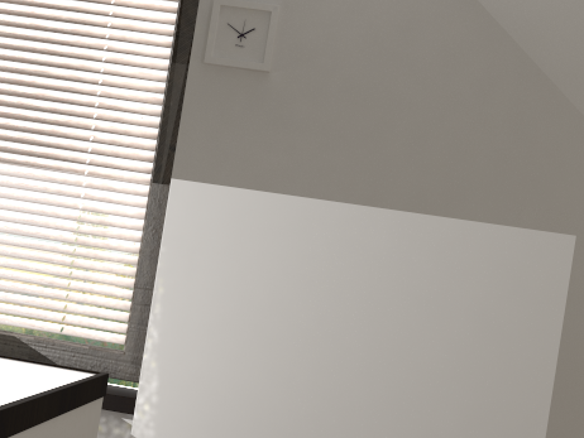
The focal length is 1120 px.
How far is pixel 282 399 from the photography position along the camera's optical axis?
3.04 meters

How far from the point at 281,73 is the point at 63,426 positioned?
50.6 inches

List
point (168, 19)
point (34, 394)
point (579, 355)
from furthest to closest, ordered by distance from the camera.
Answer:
point (168, 19) → point (579, 355) → point (34, 394)

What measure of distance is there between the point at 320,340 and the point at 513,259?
1.83ft

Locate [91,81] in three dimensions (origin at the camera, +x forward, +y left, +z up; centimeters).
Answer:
(343, 61, 42)

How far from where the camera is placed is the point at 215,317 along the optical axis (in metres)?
3.07

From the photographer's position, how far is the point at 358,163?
308 cm

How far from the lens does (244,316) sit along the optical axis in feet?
10.1

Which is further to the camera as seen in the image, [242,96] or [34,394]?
[242,96]

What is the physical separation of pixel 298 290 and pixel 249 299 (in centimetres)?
14

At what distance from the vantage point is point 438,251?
3.05 m

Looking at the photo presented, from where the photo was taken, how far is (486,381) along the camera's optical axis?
119 inches

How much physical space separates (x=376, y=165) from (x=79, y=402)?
116 centimetres

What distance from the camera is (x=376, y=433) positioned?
3.03 m

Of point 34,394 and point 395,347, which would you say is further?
point 395,347

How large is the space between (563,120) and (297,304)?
0.85m

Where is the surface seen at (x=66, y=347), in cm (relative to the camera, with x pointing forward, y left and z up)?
(335, 68, -39)

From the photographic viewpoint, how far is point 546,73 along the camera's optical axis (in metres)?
3.07

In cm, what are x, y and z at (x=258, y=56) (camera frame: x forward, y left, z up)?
(309, 9, 44)

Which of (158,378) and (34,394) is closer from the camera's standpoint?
(34,394)

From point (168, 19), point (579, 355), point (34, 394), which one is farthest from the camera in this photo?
point (168, 19)

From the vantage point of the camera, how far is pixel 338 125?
3085 millimetres

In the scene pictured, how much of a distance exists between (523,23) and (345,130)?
0.54 meters
